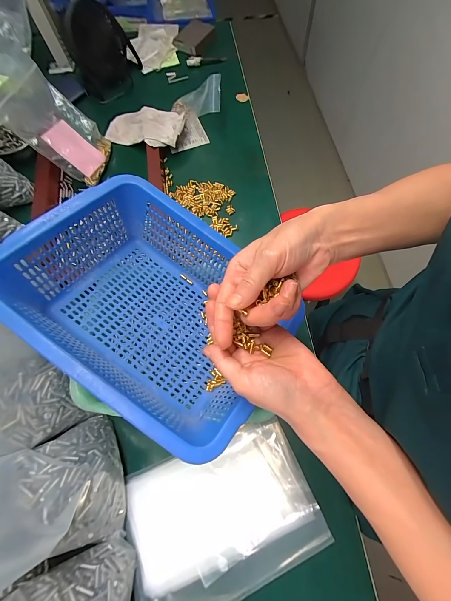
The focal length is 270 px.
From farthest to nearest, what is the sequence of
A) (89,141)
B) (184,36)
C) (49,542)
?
1. (184,36)
2. (89,141)
3. (49,542)

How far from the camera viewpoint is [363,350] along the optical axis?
0.985 feet

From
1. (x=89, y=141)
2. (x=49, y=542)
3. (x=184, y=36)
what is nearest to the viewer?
(x=49, y=542)

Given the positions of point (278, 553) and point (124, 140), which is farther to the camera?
point (124, 140)

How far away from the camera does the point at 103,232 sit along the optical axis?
1.269 ft

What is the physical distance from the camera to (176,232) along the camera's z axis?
39.3 cm

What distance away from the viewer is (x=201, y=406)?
0.358 metres

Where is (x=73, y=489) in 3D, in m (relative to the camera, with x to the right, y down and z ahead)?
(-0.178, 0.224, 0.336)

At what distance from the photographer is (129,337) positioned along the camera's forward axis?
0.386 m

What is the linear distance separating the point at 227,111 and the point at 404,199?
526 mm

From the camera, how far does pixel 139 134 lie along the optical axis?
61.5 cm

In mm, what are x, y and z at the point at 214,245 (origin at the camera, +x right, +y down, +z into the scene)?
(-14, -74, 371)

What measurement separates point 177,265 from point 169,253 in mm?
22

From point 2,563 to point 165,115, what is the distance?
730 mm

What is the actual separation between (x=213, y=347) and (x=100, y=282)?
0.244 metres

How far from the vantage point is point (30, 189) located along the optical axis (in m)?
0.580

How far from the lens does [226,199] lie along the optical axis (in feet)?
1.894

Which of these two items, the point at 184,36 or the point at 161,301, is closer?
the point at 161,301

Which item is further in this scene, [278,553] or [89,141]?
[89,141]

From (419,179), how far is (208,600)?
0.543 metres

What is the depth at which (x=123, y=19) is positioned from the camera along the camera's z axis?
1550mm

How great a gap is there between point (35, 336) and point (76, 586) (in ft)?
0.921

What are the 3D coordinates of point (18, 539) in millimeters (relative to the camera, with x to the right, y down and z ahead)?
(-192, 223, 268)
